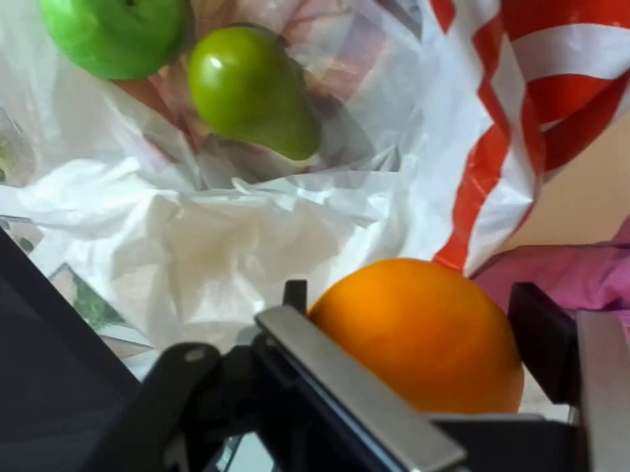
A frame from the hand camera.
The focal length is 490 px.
### From this vantage point, how far off is the green pear at 251,90? In millimeters, please.
280 mm

### What's nearer the camera in this picture, the green apple at 114,31 or the orange fruit at 418,342?
the orange fruit

### Depth order question: does pixel 321,275 come after pixel 243,380 going away from the camera? Answer yes or no.
yes

### Give the depth of pixel 616,72 relative to the camera. In millimeters, please.
219 mm

### which is nearer, pixel 374,340 or pixel 578,80
pixel 374,340

